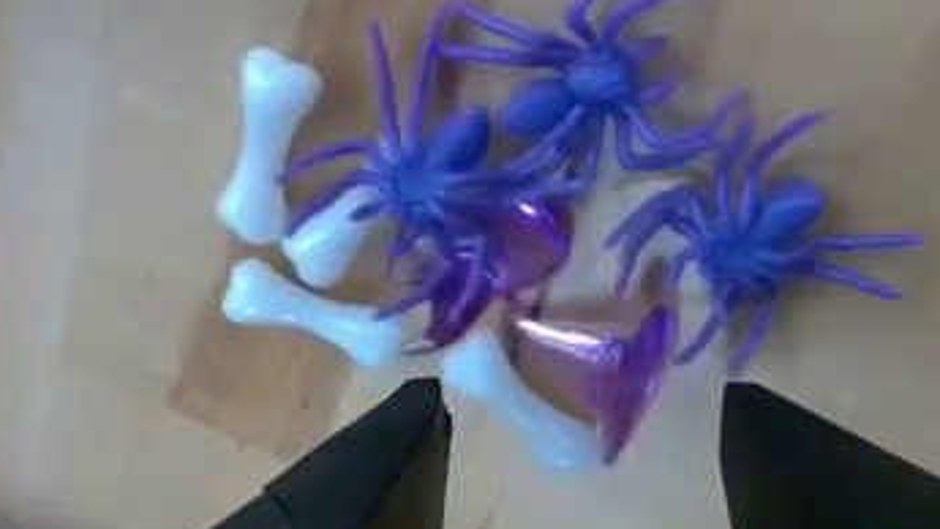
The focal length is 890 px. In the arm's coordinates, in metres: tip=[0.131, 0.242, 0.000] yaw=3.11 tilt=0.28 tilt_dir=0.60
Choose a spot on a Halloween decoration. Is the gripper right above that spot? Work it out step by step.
Halloween decoration: pixel (551, 224)
Going straight down, the gripper lands at: (606, 384)
Error right in the picture ≈ -0.008 m
Error up in the picture ≈ 0.024 m
Picture right, in the arm's axes = (cos(yaw), sin(yaw)) = (cos(3.11), sin(3.11)) = (-1.000, 0.032)
Picture up, in the arm's axes = (-sin(yaw), cos(yaw)) = (-0.032, -1.000)
Move = error right × picture right + error up × picture up = -0.008 × (-1.000, 0.032) + 0.024 × (-0.032, -1.000) = (0.007, -0.024) m
Target = tip + move = (0.131, 0.242) + (0.007, -0.024) = (0.138, 0.218) m
Length of the move = √(0.007² + (-0.024)²) = 0.025 m
Lined up (within 0.02 m)? 0.025 ≥ 0.02, so no
